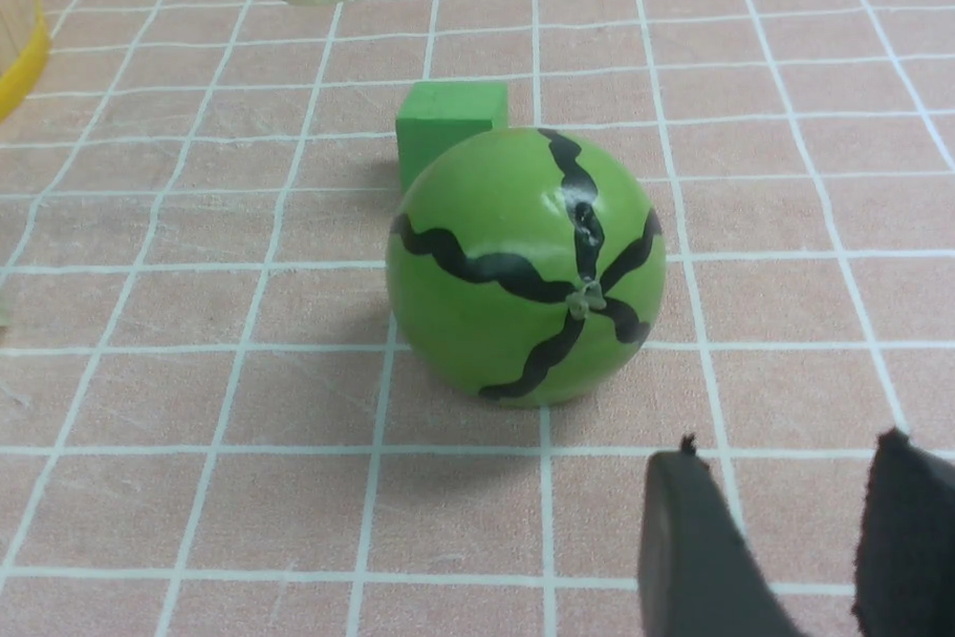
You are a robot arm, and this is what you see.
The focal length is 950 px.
In the real world, how wide is the toy watermelon? Answer: 7.4 cm.
